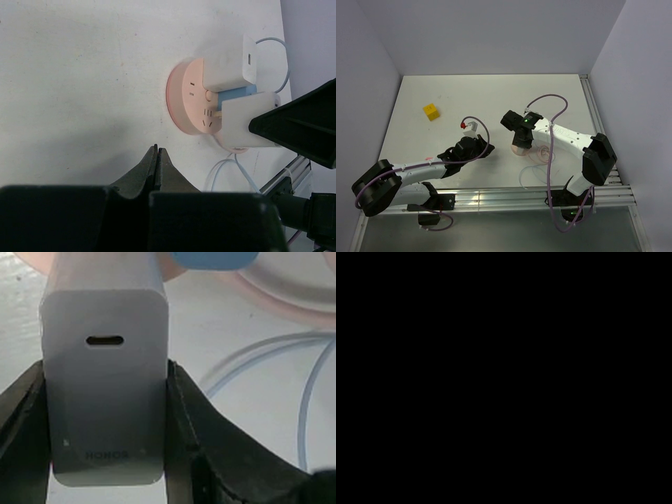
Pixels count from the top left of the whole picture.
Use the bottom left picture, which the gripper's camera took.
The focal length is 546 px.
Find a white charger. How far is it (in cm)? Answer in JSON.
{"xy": [107, 327], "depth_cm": 12.1}
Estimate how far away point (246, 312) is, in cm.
24.3
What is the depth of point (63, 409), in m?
0.130
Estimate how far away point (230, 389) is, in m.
0.262
